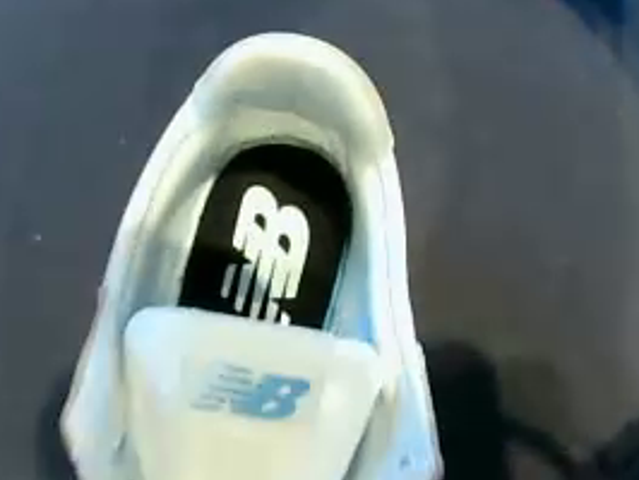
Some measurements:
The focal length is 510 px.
How far would I have to move to get from the spot at pixel 546,34 to the spot at pixel 378,75 in a straight line, in mm? Roughly is fine.
About 132 mm apart.
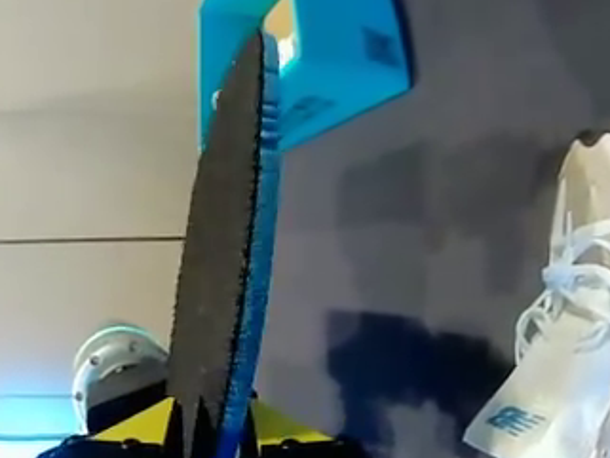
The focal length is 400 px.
How far would I have to move to get from the spot at pixel 173,189 to the spot at pixel 145,348 in a straight line, in mm? Roughly is fine.
About 1638 mm apart.
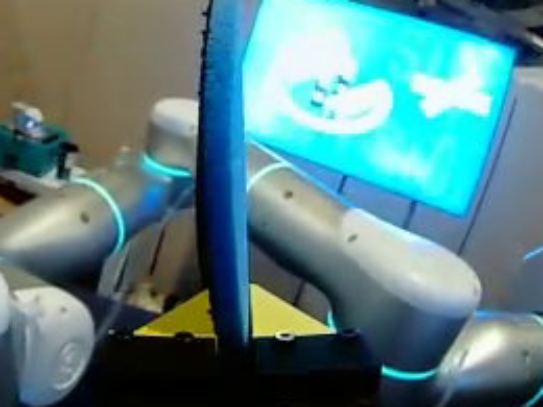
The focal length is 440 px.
How far would I have to move to get from the spot at pixel 147,21 to the spot at pixel 466,303 in a straight line, in mm? Roughly is fine.
About 2268 mm apart.
